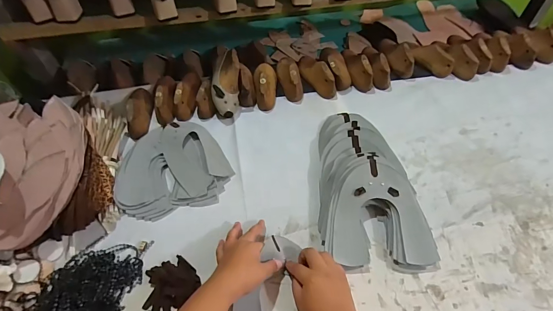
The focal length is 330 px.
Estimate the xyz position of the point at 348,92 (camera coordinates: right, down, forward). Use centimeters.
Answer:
(16.3, -14.3, 74.0)

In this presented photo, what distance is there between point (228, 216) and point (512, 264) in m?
0.455

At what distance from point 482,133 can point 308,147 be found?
13.92 inches

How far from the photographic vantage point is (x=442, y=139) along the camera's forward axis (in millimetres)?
656

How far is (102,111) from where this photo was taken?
0.682m

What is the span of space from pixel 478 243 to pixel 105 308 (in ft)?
1.894

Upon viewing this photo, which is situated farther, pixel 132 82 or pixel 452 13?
pixel 452 13

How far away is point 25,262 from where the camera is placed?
19.98 inches

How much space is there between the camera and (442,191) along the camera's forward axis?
58.4cm

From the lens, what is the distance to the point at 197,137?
2.088 ft

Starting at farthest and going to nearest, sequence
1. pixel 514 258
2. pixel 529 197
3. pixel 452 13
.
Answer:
pixel 452 13 → pixel 529 197 → pixel 514 258

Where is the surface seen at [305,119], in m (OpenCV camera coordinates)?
(0.063, -0.076, 0.693)

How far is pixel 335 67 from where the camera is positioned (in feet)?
2.316

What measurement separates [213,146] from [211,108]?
96 mm

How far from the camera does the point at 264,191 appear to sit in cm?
59.3

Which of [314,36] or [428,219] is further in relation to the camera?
[314,36]

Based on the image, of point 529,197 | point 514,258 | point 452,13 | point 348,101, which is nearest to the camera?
point 514,258

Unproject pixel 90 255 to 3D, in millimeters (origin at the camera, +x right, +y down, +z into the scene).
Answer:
(-293, 157, 513)

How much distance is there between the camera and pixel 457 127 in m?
0.673

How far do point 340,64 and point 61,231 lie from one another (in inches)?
24.30

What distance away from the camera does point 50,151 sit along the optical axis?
50.8 cm

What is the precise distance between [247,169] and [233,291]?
0.839 feet
